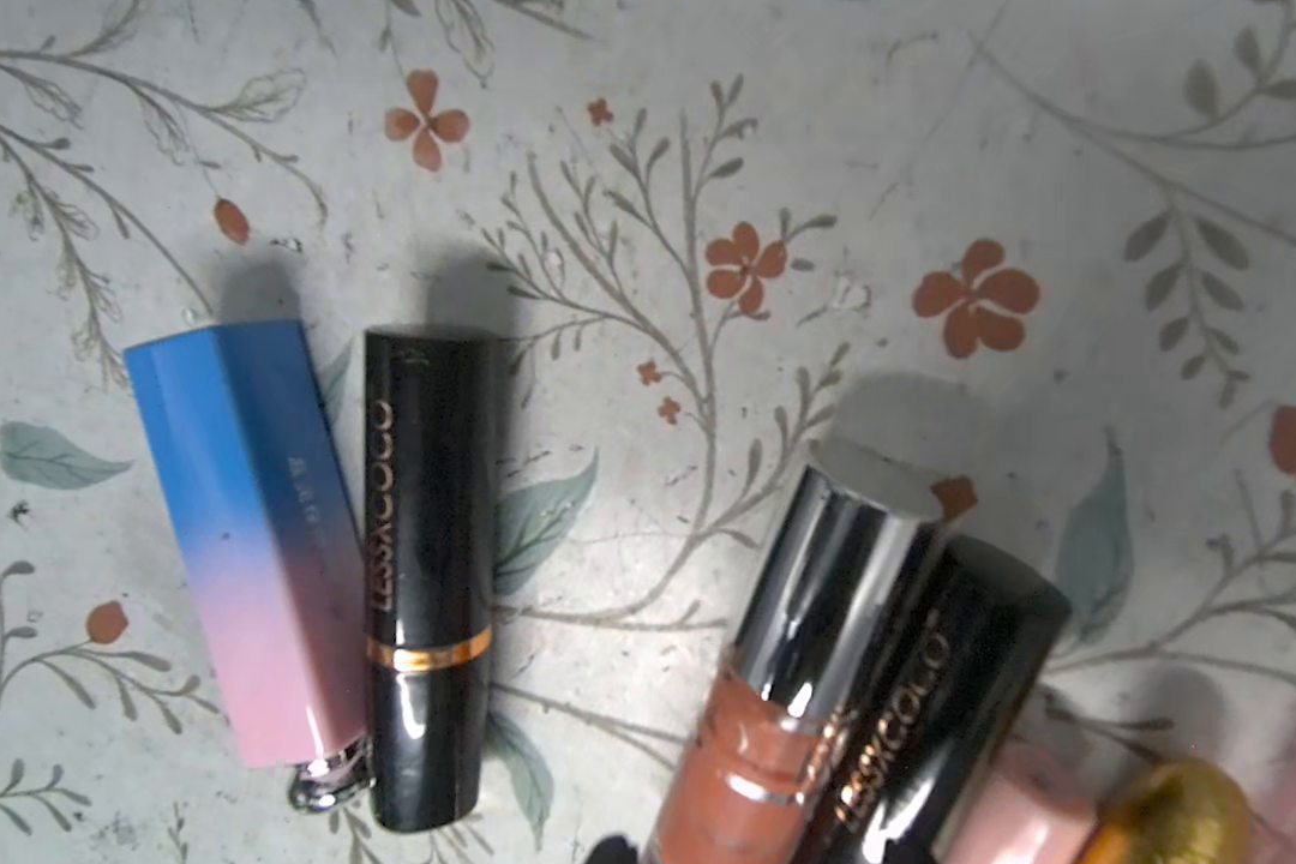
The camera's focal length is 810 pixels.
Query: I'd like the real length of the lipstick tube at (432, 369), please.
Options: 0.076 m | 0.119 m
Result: 0.076 m
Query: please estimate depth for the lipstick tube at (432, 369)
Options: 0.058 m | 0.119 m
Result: 0.119 m
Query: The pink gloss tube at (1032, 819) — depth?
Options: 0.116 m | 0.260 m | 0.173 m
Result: 0.116 m
